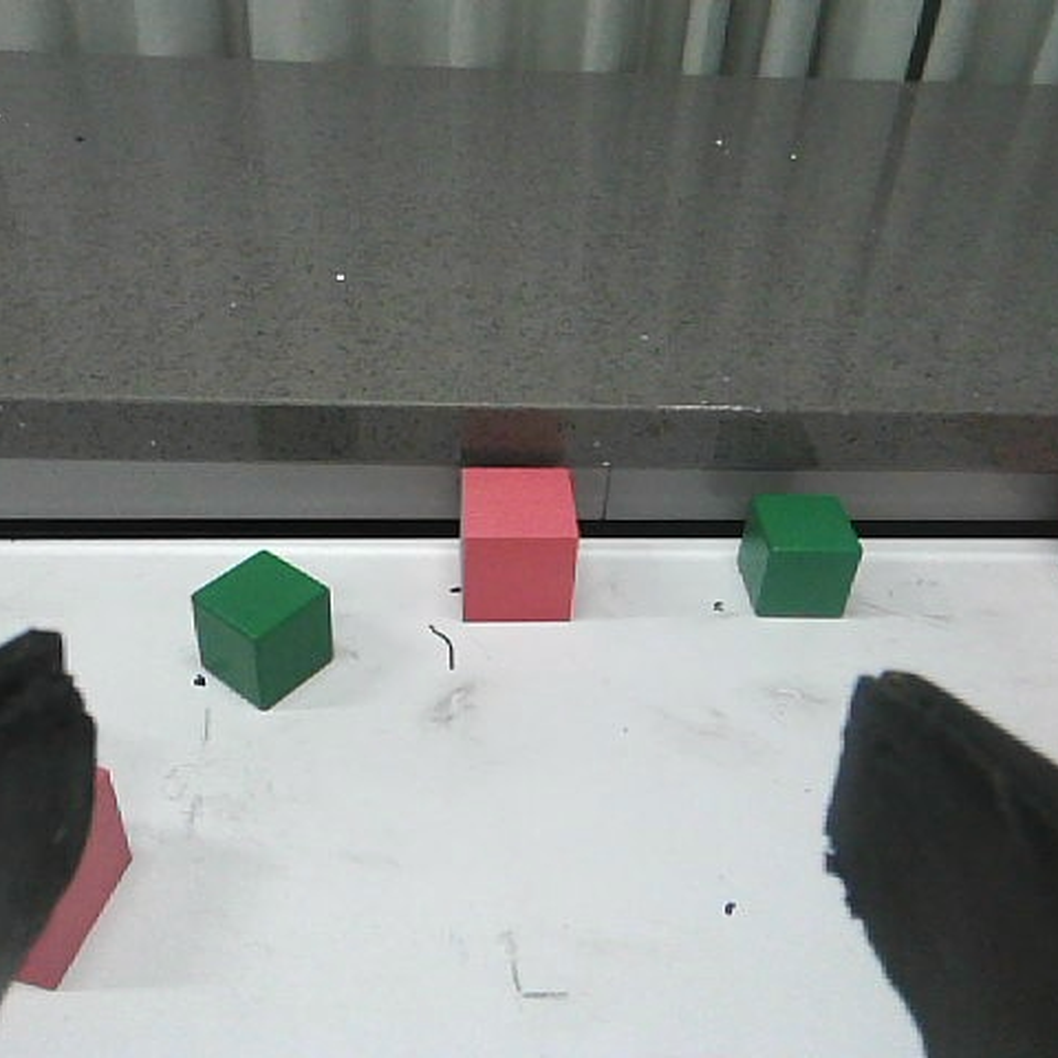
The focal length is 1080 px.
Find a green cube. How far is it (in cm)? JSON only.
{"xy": [263, 616], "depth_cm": 50.9}
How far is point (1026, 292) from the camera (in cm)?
71.8
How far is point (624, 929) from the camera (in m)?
0.438
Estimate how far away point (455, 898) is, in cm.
44.6
